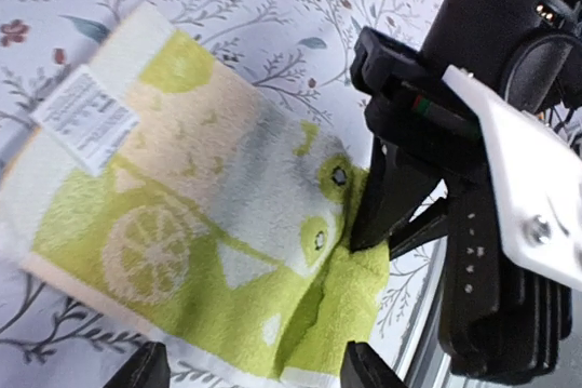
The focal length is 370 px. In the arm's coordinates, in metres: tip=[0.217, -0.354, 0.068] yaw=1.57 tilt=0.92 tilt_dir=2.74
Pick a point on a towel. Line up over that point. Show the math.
Towel: pixel (204, 238)
Spot straight below the gripper: (201, 345)
Offset right in the picture ≈ 0.000 m
Offset up in the picture ≈ 0.045 m
Picture right, in the arm's axes = (cos(yaw), sin(yaw)) = (cos(1.57), sin(1.57)) = (0.001, 1.000)
Picture up, in the arm's axes = (-sin(yaw), cos(yaw)) = (-1.000, 0.001)
Move = offset right × picture right + offset up × picture up = 0.000 × (0.001, 1.000) + 0.045 × (-1.000, 0.001) = (-0.045, 0.000) m
Target = tip + move = (0.217, -0.354) + (-0.045, 0.000) = (0.172, -0.354) m
Length of the move = √((-0.045)² + 0.000²) = 0.045 m
Lined up to begin with (within 0.02 m)? 0.045 ≥ 0.02, so no
